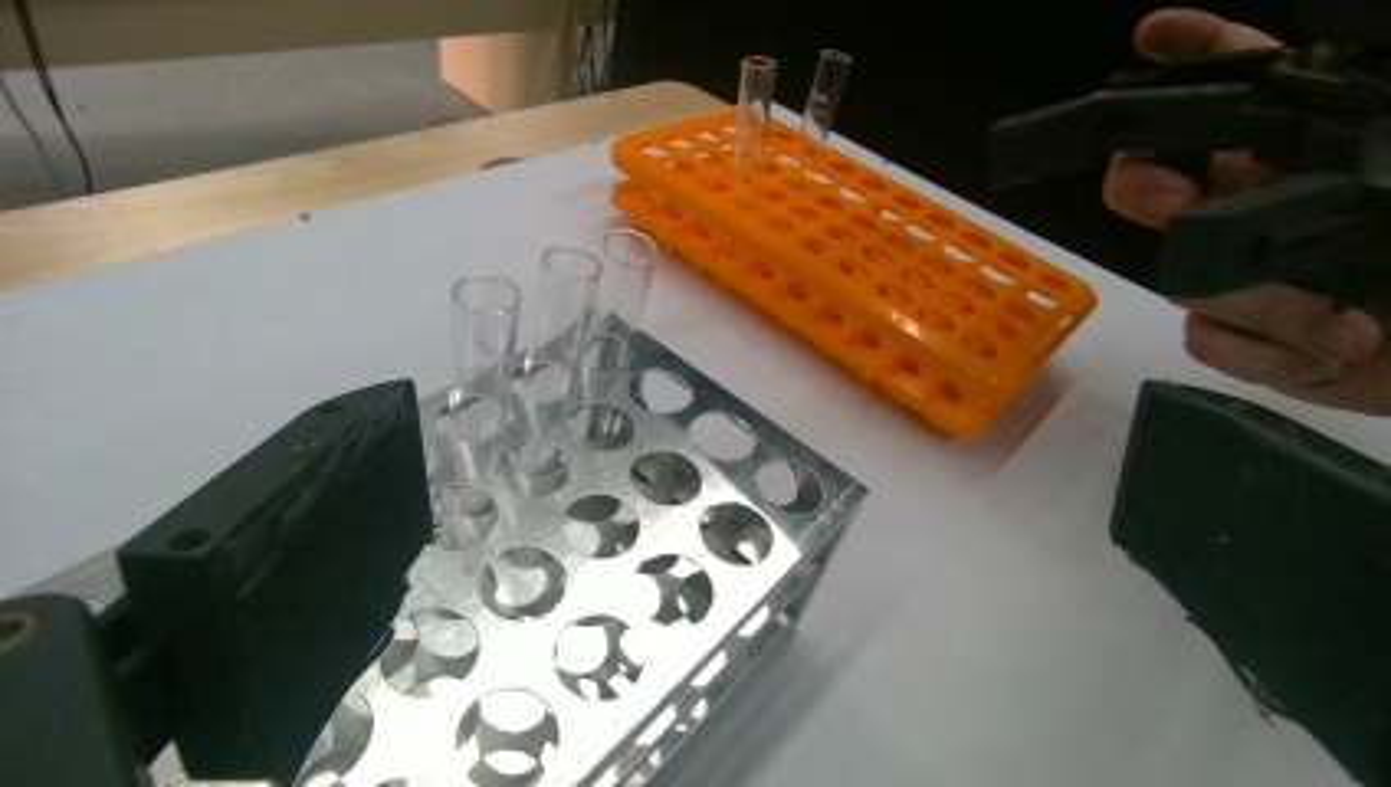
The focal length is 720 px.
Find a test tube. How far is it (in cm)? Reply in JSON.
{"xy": [831, 67], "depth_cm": 34.5}
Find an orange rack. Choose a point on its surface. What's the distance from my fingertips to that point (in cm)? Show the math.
Where the fingertips would meet: pixel (758, 406), depth ≈ 11.2 cm
Orange rack: pixel (913, 296), depth ≈ 32.1 cm
Ahead = object depth - fingertip depth = 32.1 - 11.2 = 20.9 cm
Right of the fingertips ≈ 8.9 cm
Down from the fingertips ≈ -4.6 cm
Straight-line distance = sqrt(ahead^2 + right^2 + down^2) = sqrt(20.9^2 + 8.9^2 + (-4.6)^2) = 23.2 cm
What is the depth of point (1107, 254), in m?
1.001
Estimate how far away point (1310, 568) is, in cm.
6.9
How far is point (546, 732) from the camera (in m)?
0.134
